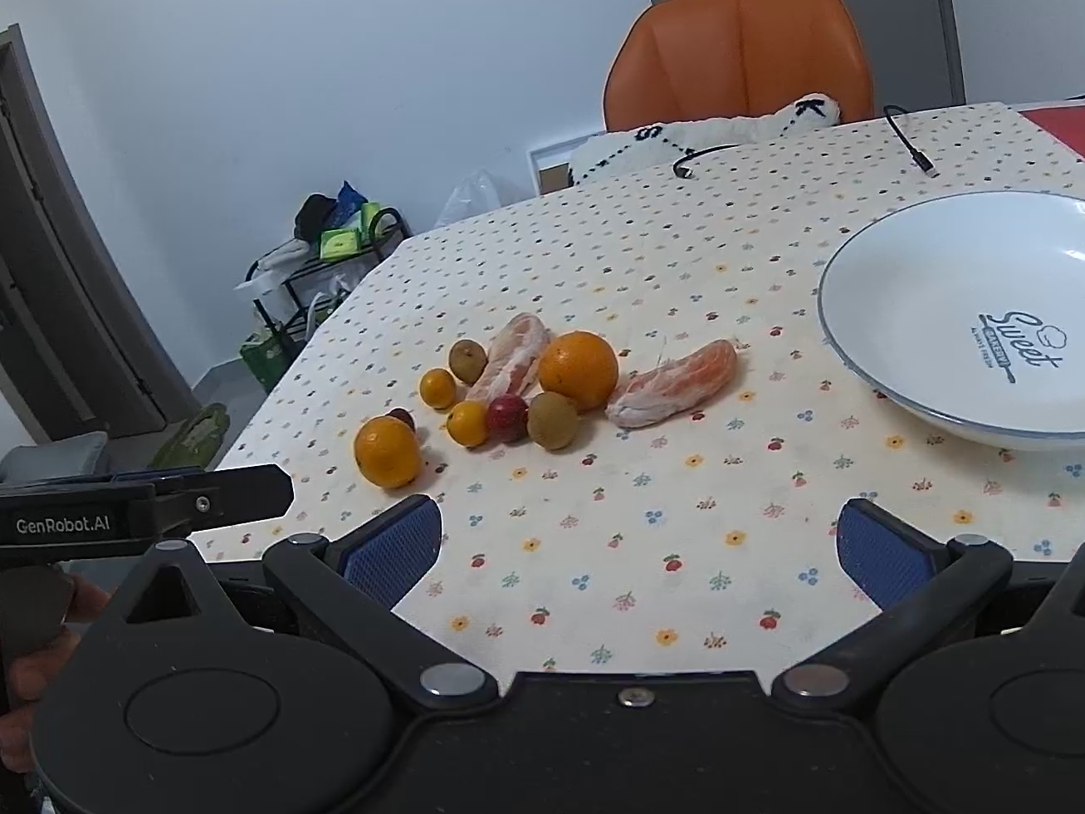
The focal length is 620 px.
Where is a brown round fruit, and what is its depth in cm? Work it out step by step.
Position in the image: (551, 418)
Edges: (553, 392), (553, 449)
Apparent size = 449 - 392 = 57 px
True size ≈ 2.8 cm
Depth = focal length · true size / apparent size = 620 · 2.8 / 57 = 30.5 cm
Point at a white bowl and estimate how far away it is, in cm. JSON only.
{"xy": [1022, 320], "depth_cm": 27.5}
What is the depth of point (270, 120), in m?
1.809
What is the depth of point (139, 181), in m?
1.921
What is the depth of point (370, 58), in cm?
170.0
